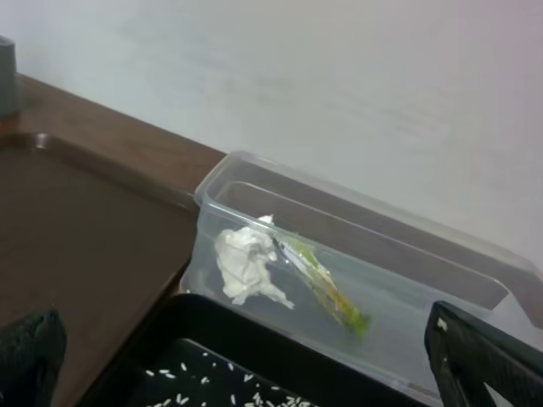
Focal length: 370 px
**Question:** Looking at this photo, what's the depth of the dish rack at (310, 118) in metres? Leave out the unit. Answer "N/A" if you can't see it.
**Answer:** N/A

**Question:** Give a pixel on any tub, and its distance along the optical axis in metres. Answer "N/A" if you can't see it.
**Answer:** (376, 271), 0.286 metres

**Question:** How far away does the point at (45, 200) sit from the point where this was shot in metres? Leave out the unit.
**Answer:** 0.369

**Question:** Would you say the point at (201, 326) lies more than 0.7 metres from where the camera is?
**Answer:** Nope

